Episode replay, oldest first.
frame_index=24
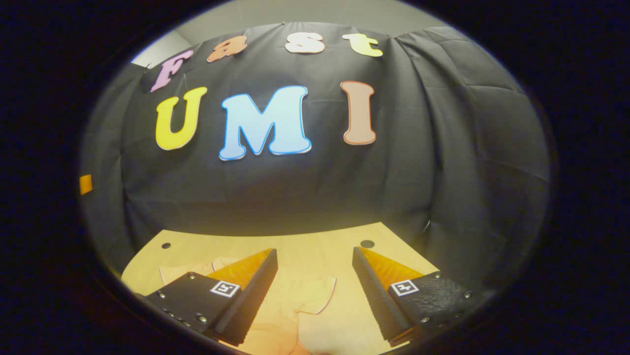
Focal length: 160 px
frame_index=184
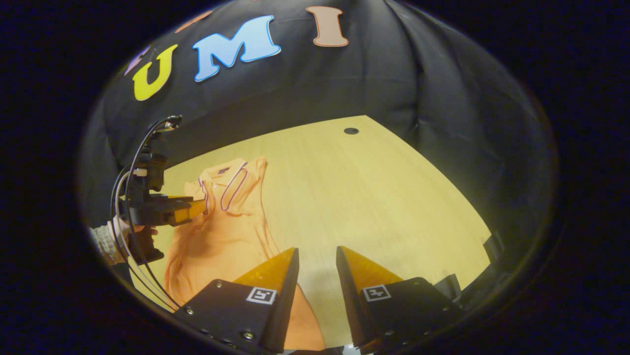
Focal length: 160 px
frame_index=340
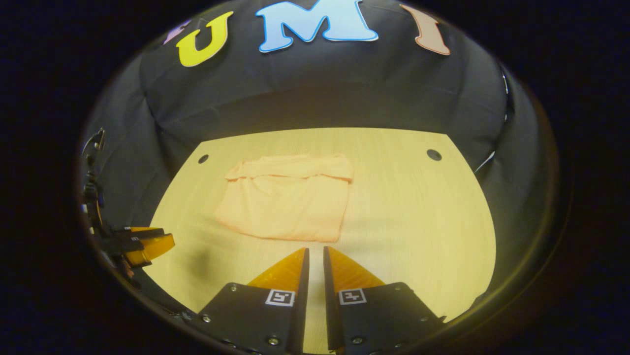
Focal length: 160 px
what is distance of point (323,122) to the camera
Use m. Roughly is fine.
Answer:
about 0.56 m
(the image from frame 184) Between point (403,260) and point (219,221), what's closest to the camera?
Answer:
point (403,260)
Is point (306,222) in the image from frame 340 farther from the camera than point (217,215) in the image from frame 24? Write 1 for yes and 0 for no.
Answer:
0
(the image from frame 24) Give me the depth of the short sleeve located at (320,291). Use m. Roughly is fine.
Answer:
about 0.32 m
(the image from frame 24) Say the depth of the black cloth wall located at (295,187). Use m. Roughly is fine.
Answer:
about 0.61 m
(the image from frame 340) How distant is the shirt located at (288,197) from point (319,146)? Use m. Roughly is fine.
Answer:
about 0.23 m
